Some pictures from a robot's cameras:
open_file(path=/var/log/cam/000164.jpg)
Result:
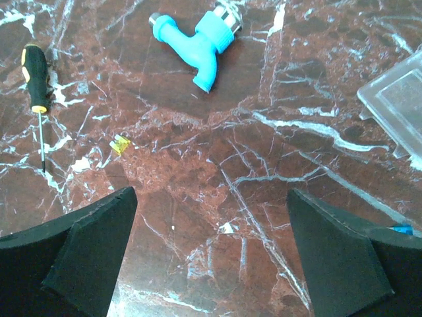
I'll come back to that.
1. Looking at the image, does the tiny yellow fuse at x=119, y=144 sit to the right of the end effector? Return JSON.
{"answer": false}
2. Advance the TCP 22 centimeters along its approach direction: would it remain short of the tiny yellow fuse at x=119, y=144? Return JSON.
{"answer": false}
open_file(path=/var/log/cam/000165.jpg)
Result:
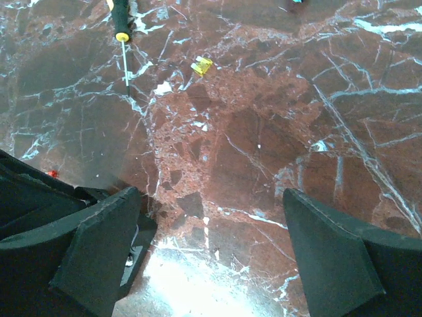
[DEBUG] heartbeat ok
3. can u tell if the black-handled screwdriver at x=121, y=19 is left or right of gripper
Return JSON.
{"answer": "left"}
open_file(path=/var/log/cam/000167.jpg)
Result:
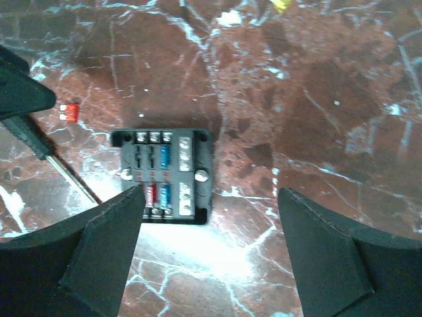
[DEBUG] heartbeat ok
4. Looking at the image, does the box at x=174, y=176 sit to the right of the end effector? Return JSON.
{"answer": false}
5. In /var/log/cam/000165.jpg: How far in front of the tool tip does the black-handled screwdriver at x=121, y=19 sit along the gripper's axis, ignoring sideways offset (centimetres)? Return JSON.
{"answer_cm": 23.6}
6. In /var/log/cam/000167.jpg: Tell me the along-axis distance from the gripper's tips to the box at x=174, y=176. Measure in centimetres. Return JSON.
{"answer_cm": 5.5}
